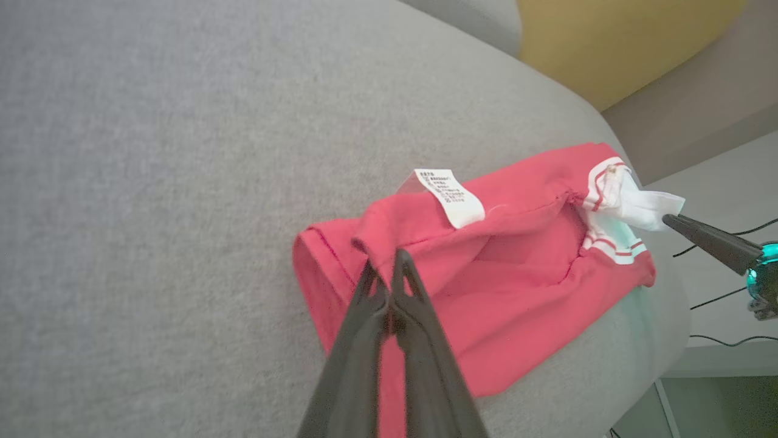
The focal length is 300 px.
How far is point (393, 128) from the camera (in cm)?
21.3
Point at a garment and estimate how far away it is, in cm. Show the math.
Pixel: (525, 272)
Edges: (473, 180), (527, 371)
Span in pixels = √((527 - 473)² + (371 - 180)²) = 198 px
Real span ≈ 13.5 cm
Depth = focal length · real span / span in pixels = 300 · 13.5 / 198 = 20.5 cm
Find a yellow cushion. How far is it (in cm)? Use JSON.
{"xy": [603, 44], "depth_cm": 58.1}
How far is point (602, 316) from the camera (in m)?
0.292
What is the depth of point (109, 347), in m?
0.105
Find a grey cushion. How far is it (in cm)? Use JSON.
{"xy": [214, 122], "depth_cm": 15.0}
